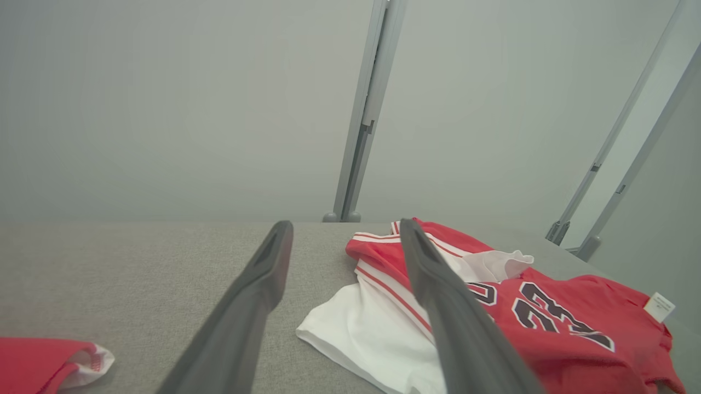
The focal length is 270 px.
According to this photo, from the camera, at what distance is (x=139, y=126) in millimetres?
485

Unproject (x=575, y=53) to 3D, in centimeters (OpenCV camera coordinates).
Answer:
(64.1, -38.5, 73.6)

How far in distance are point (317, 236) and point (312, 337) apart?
178 mm

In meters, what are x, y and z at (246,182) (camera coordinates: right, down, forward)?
(-0.229, -0.015, 0.605)

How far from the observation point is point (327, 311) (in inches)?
9.35

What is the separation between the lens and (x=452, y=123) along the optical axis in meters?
0.721

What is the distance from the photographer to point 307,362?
201mm

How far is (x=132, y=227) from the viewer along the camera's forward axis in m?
0.327

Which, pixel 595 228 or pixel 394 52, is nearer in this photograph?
pixel 394 52

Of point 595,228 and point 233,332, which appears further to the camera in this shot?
point 595,228

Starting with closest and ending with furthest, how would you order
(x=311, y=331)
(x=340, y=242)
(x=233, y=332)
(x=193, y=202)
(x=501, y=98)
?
1. (x=233, y=332)
2. (x=311, y=331)
3. (x=340, y=242)
4. (x=193, y=202)
5. (x=501, y=98)

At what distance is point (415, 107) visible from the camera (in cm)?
67.3

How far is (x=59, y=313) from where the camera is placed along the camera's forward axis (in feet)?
0.642

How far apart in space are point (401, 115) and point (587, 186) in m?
0.842

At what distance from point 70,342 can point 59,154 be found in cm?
47.4

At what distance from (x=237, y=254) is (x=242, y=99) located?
1.132 ft

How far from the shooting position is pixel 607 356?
0.180m

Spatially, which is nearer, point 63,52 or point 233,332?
point 233,332

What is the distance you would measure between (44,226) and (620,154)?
1.467 metres

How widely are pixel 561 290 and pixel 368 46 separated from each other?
0.542 metres

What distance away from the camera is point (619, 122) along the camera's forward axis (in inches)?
35.40

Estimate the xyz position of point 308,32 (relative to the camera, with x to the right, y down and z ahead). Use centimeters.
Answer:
(-7.9, -30.6, 52.1)

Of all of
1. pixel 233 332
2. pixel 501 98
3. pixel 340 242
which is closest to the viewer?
pixel 233 332
